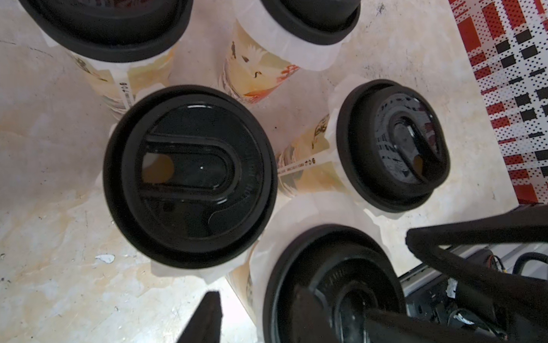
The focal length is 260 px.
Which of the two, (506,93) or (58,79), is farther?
(506,93)

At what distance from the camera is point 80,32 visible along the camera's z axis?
0.383 ft

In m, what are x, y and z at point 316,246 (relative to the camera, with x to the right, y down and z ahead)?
(0.023, 0.038, 0.148)

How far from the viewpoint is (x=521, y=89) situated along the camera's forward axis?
563mm

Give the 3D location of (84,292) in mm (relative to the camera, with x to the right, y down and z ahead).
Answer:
(-184, 108, 246)

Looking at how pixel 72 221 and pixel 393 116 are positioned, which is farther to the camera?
pixel 72 221

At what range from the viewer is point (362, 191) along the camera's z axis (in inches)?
7.07

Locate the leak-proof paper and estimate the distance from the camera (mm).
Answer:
(286,43), 170 mm

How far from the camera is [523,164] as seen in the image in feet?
1.957

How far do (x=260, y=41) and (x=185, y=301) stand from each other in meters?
0.255

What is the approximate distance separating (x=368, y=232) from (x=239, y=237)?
85mm

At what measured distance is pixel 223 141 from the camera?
12.9 cm

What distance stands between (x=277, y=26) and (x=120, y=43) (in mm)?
95

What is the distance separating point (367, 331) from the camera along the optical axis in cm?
13.0

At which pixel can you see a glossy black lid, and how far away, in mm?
[190,175], 123 mm

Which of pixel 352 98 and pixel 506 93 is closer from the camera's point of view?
pixel 352 98

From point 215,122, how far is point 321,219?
0.265 ft

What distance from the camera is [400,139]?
0.184 m

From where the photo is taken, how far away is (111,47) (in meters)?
0.123
